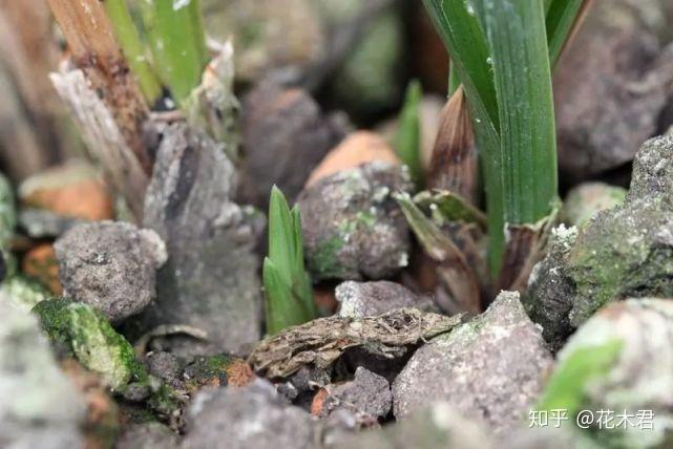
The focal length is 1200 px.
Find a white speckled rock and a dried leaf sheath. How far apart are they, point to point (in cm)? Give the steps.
White speckled rock: at (479, 367), depth ≈ 17.7 cm
Dried leaf sheath: at (344, 338), depth ≈ 19.4 cm
Offset in the image plane ≈ 2.0 cm
Depth offset = 19.4 - 17.7 = 1.7 cm
Straight-line distance = √(offset in the image plane² + depth offset²) = √(2.0² + 1.7²) = 2.6 cm
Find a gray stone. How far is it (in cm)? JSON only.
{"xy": [203, 243], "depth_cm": 22.2}
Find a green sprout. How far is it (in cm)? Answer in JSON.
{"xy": [286, 269], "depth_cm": 20.4}
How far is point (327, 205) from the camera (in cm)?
21.9
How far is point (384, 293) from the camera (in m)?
0.207
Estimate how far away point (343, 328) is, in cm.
19.4
